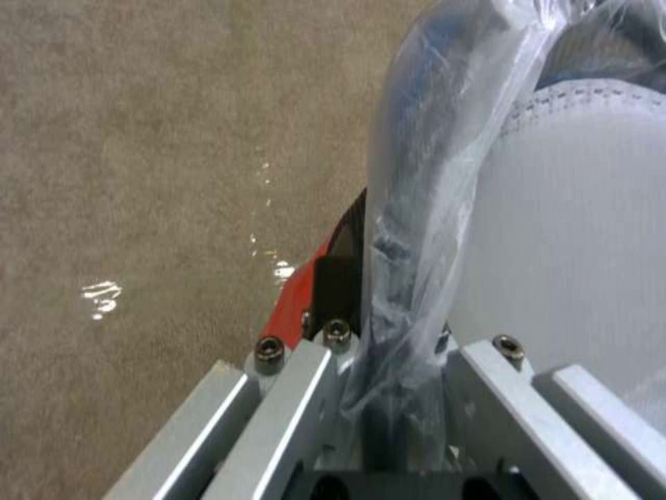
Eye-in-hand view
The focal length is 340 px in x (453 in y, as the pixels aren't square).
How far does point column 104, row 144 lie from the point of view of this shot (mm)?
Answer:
approximately 460mm
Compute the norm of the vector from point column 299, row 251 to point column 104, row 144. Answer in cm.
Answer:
approximately 28.8cm
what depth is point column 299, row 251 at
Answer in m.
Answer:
approximately 0.468m
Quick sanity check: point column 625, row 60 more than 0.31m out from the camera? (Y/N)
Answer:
N
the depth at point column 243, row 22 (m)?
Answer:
approximately 0.637m
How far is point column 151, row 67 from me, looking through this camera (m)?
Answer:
approximately 0.536m
